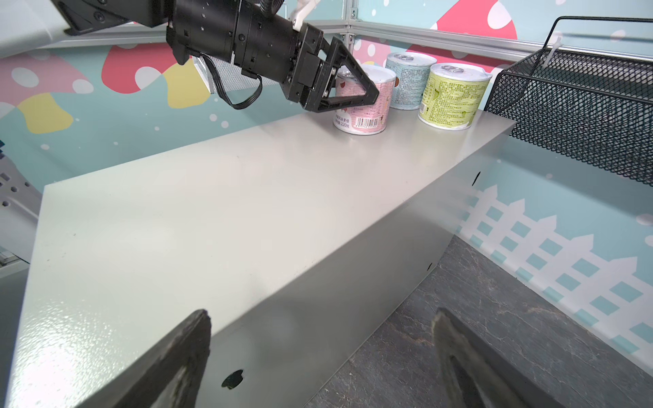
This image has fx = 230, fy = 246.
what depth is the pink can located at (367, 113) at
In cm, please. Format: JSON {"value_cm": 28.2}
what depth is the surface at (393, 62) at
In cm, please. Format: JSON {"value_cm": 34.3}
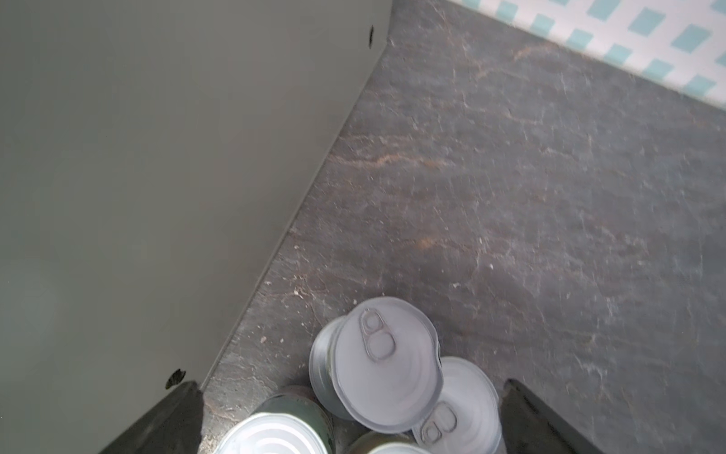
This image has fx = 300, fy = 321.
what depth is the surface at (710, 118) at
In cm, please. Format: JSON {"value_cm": 44.2}
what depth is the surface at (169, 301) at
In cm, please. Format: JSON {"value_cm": 18.7}
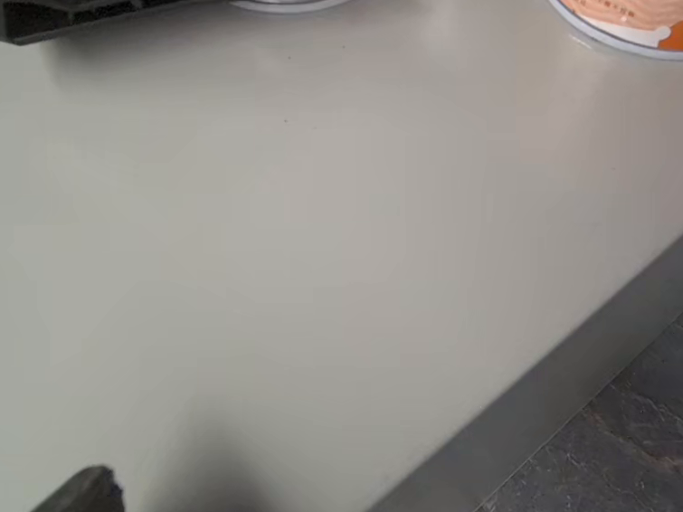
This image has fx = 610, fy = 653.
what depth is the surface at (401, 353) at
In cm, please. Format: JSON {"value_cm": 13.0}
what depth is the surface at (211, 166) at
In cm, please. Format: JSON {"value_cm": 15.4}
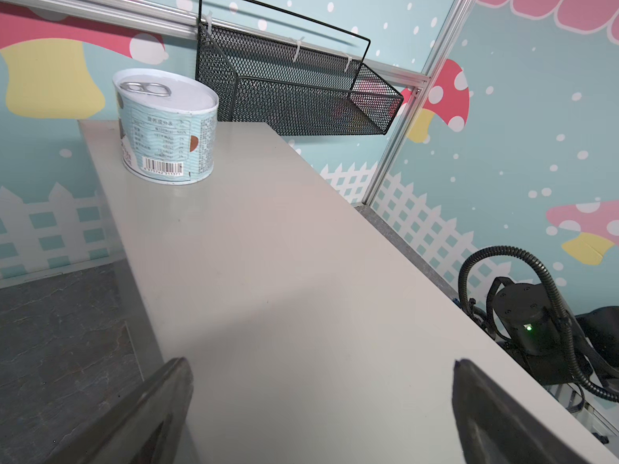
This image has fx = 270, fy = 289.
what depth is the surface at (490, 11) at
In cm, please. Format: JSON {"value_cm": 64.4}
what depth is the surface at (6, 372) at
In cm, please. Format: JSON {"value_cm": 39.6}
